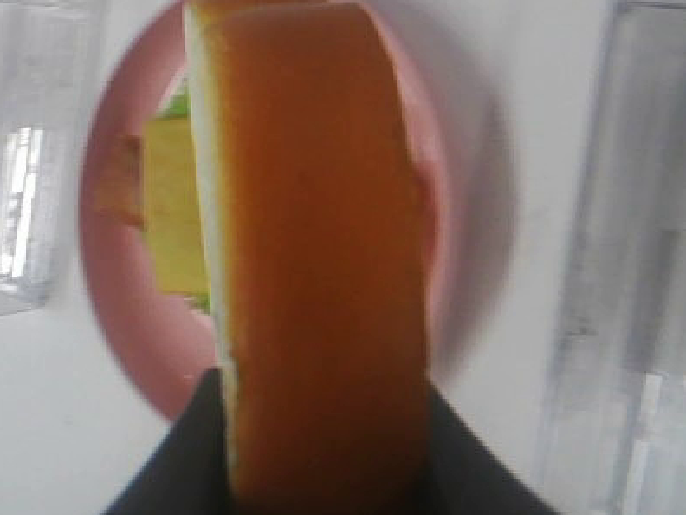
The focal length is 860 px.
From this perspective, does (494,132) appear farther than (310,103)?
Yes

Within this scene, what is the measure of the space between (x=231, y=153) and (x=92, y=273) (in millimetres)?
350

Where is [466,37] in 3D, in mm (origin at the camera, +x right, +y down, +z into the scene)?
(49, -87, 342)

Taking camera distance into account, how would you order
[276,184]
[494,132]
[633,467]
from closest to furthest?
[276,184] → [633,467] → [494,132]

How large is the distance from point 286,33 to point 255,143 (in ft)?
0.05

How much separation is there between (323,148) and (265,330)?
0.062 feet

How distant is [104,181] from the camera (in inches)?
16.00

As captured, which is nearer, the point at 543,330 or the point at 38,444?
the point at 543,330

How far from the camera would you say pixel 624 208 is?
1.016 feet

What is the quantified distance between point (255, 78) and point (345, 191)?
0.02 meters

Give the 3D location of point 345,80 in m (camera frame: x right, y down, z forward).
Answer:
(0.000, -0.018, 0.090)

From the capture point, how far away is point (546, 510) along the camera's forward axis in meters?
0.09

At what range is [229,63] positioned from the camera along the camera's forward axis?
0.09 meters

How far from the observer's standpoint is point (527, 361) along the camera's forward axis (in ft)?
1.07

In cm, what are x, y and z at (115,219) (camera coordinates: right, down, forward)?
(-11.0, -1.8, 41.4)

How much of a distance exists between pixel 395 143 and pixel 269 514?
0.129ft

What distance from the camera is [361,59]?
92 millimetres

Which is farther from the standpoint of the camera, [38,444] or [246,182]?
[38,444]

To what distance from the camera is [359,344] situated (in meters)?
0.09

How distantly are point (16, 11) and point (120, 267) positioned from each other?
189mm

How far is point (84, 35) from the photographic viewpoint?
466mm

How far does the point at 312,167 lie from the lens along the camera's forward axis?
0.09 metres

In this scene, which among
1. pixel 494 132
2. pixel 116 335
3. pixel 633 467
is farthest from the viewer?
pixel 116 335
